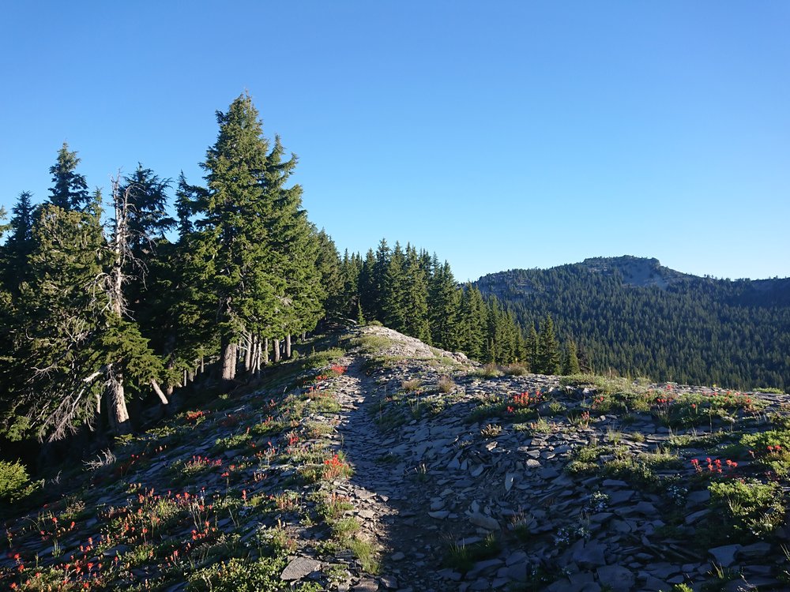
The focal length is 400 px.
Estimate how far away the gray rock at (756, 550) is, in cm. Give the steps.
Opposite edges: (738, 553), (771, 547)
Real span: about 35.5 cm
Span in pixels = sqrt((771 - 738)^2 + (553 - 547)^2) = 34 px
Depth = focal length * real span / span in pixels = 400 * 35.5 / 34 = 417.6 cm
